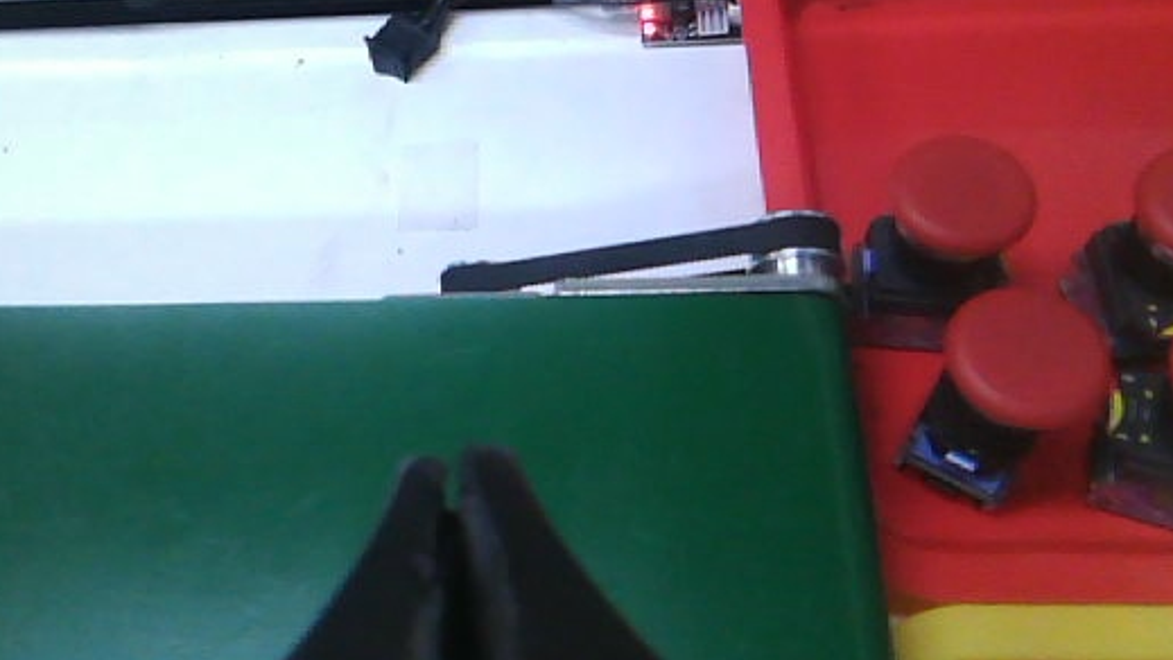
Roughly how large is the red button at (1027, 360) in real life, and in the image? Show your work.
Actual size ≈ 3.5 cm
Endpoints: (1027, 290), (1027, 428)
Size in the image = 428 − 290 = 138 px
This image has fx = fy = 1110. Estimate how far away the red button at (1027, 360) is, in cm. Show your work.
Depth = focal length × actual size / size in the image = 1110 × 3.5 / 138 = 28.2 cm
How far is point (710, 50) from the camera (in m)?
0.44
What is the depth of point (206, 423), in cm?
30.5
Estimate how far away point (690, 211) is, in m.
0.40
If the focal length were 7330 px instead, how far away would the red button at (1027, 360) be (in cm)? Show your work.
Depth = focal length × actual size / size in the image = 7330 × 3.5 / 138 = 185.9 cm
